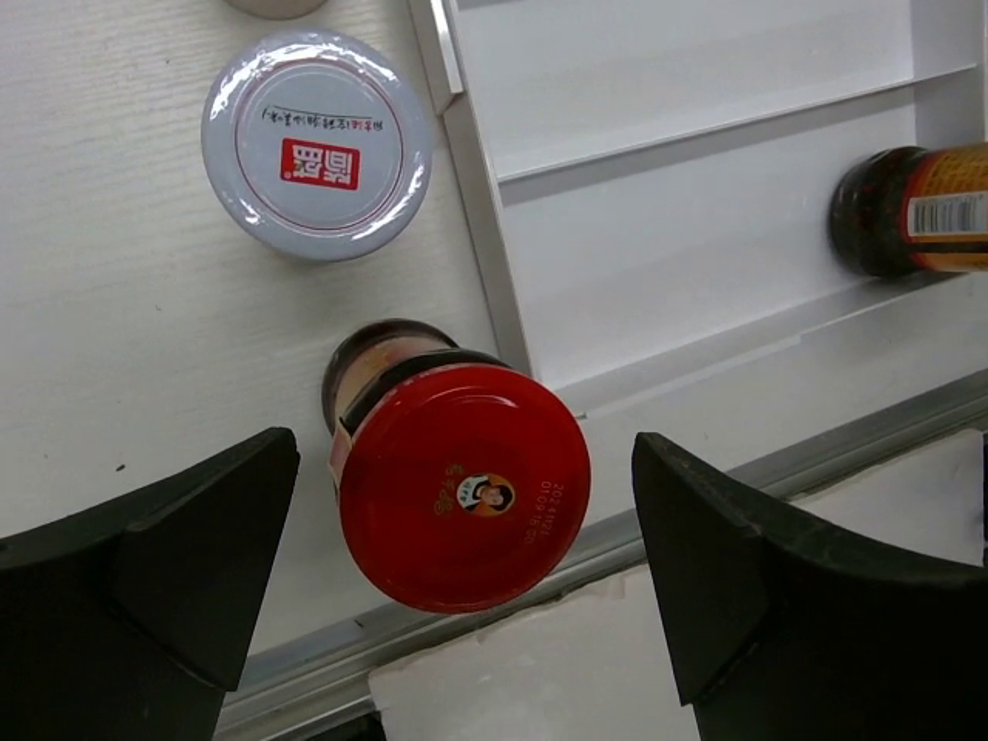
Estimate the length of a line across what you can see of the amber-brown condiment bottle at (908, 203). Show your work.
Real size ≈ 6.2 cm
Edge pixels: (906, 147), (911, 272)
Size in pixels = √((911 − 906)² + (272 − 147)²) = 125 px
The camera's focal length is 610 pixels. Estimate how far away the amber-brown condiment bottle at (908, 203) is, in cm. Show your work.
Depth = focal length × real size / size in pixels = 610 × 6.2 / 125 = 30.3 cm
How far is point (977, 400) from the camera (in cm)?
39.3
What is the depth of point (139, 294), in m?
0.241
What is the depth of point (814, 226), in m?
0.323
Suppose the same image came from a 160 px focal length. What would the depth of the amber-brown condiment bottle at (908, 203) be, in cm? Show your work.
Depth = focal length × real size / size in pixels = 160 × 6.2 / 125 = 7.9 cm
